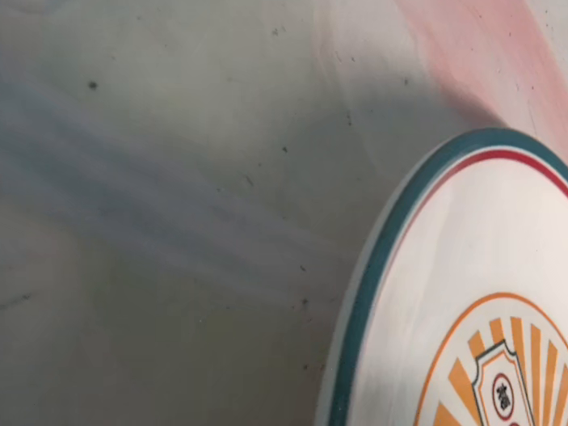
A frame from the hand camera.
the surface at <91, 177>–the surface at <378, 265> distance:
5.2 centimetres
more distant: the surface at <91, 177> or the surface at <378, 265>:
the surface at <91, 177>
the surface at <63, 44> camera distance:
11.2 centimetres
